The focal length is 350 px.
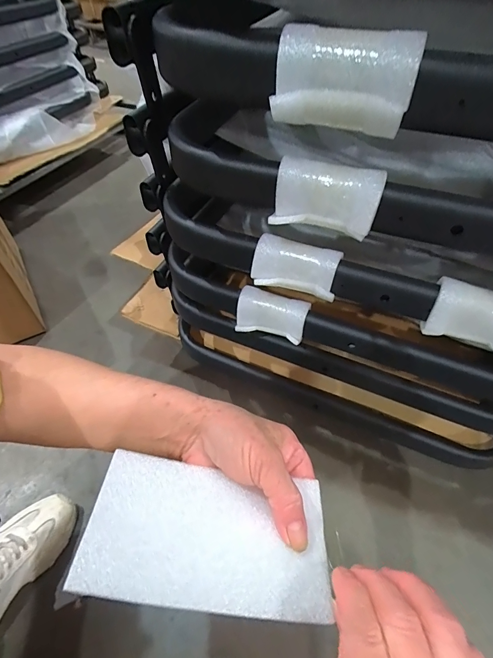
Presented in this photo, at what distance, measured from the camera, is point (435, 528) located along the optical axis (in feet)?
1.771

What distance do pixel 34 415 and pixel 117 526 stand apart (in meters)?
0.110

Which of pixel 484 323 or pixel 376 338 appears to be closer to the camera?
pixel 484 323

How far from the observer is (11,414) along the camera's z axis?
0.249 m

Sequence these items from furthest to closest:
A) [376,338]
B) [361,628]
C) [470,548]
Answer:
[470,548]
[376,338]
[361,628]

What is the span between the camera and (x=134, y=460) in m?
0.223

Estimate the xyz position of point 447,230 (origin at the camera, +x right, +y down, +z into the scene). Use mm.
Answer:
(149, -73, 258)

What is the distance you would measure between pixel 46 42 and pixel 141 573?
57.97 inches

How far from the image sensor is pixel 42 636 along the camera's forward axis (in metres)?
0.460

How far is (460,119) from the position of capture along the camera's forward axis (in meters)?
0.202

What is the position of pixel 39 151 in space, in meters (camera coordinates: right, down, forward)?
(-0.660, -0.565, 1.105)

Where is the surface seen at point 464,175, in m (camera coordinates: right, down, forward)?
(0.243, -0.171, 0.387)

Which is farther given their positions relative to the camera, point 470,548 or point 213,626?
point 470,548

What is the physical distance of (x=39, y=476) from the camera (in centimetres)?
58.7

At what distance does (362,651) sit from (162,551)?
0.106m

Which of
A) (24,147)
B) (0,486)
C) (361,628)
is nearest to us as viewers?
(361,628)

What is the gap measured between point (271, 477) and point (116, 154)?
58.82 inches

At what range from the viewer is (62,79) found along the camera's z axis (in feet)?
3.985

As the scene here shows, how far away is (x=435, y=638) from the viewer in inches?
5.91

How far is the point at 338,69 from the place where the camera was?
0.659 ft

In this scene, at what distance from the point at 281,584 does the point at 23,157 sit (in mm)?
1321

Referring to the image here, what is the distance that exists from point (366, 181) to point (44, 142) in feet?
3.971

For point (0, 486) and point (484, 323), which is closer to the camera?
point (484, 323)
